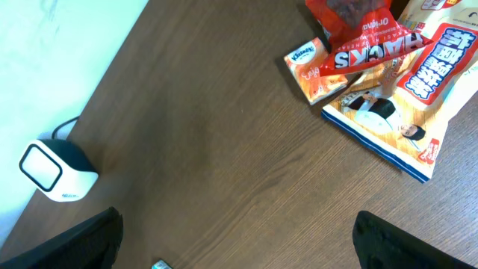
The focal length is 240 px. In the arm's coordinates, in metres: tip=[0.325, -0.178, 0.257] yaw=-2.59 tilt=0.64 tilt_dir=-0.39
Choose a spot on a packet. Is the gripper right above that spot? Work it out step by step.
Packet: at (304, 60)
Spot straight below the gripper: (314, 172)
Error right in the image ≈ -0.007 m
Error up in the image ≈ 0.150 m
Image right, in the arm's axes = (cos(yaw), sin(yaw)) = (cos(-2.59), sin(-2.59)) = (-0.852, -0.524)
Image up, in the arm's axes = (-sin(yaw), cos(yaw)) = (0.524, -0.852)
Move = error right * image right + error up * image up = -0.007 * (-0.852, -0.524) + 0.150 * (0.524, -0.852) = (0.085, -0.124) m
Goal = tip + move = (0.325, -0.178) + (0.085, -0.124) = (0.410, -0.302) m
Length of the move = sqrt(0.085^2 + (-0.124)^2) = 0.150 m
Lined up (within 0.02 m)? 0.150 >= 0.02, so no
